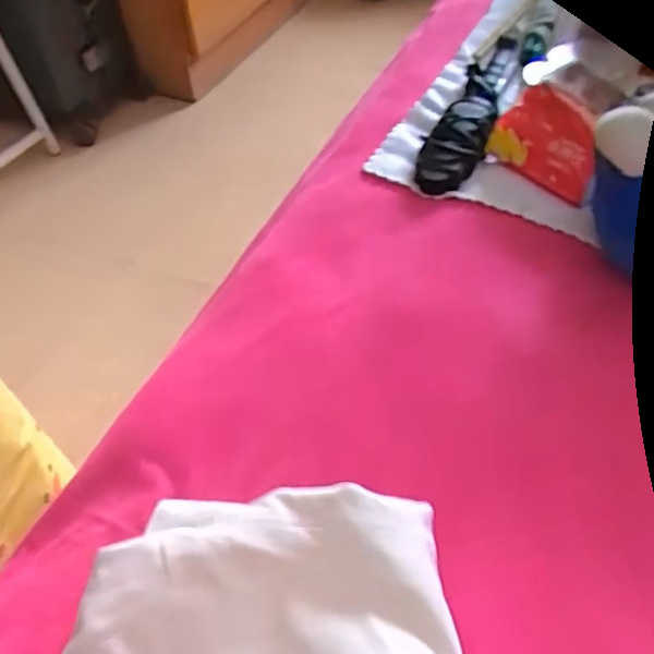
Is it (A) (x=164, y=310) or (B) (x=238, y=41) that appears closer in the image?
(A) (x=164, y=310)

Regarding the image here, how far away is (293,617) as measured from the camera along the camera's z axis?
356mm

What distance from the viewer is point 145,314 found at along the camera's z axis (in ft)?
4.776

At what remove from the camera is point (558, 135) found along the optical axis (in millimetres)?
585

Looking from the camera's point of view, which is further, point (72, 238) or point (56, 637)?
point (72, 238)

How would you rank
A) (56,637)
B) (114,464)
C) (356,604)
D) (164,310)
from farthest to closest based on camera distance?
(164,310)
(114,464)
(56,637)
(356,604)

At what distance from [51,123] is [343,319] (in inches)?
56.48

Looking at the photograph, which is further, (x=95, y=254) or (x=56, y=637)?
(x=95, y=254)

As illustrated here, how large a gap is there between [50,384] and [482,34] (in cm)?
120.8

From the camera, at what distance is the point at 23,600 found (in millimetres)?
434

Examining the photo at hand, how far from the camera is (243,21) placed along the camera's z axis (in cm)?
167.8

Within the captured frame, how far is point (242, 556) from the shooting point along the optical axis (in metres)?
0.365

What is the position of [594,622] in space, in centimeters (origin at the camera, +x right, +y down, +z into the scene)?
(16.7, 18.4, 39.7)

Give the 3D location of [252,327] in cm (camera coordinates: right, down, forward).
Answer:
(-6.4, 0.0, 54.9)

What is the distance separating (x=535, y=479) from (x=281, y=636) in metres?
0.201

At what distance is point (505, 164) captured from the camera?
634 mm

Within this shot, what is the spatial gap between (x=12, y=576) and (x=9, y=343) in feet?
3.796

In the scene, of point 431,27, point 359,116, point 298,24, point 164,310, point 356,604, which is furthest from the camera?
point 298,24

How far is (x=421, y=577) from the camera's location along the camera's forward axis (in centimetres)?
36.9

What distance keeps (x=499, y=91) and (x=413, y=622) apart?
1.958ft

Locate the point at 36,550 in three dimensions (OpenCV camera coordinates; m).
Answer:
(-0.216, 0.167, 0.474)

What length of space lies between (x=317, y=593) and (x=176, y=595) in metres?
0.081

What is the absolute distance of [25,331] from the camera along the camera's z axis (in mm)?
1483
